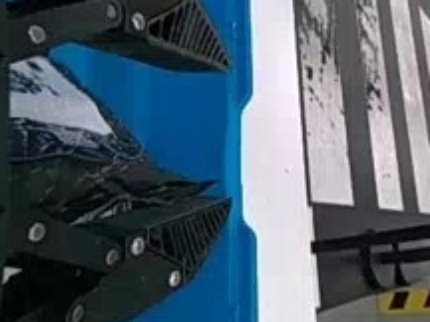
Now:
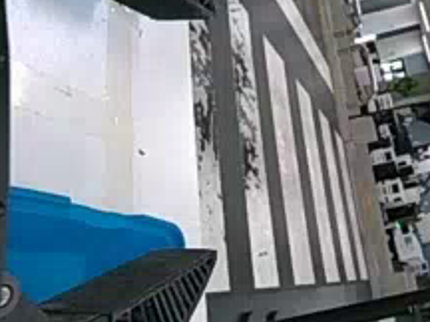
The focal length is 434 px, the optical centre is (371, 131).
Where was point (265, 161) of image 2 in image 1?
[388, 85]
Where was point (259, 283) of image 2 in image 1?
[383, 203]
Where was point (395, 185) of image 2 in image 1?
out of view
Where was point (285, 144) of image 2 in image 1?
[408, 70]
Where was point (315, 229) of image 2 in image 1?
out of view
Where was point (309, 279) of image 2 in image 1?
out of view
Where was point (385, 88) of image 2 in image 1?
out of view
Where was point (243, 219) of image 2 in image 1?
[366, 139]
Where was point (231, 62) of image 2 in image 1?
out of view
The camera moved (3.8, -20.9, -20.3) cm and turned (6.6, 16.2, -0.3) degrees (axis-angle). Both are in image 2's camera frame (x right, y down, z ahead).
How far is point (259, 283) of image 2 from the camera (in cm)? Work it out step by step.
Match in image 1: (383, 203)
Lens distortion: small
Without the rotation = (383, 203) rotated by (-6.6, -16.2, 0.3) degrees = (256, 259)
Shift in y = 259 − 283 = -24 px
Pixels from centre = 259 − 131 = 128 px
Depth = (focal length × move down − pixels from centre × move ahead) / shift = (434 × (-20.9) − 128 × (-20.3)) / (-24) = (-9070.6 − (-2598.4)) / (-24) = -6472.2 / (-24) = 269.7 cm
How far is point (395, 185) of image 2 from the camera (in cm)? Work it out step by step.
Match in image 1: out of view, so can't triangulate
Estimated depth ≈ 920.4 cm
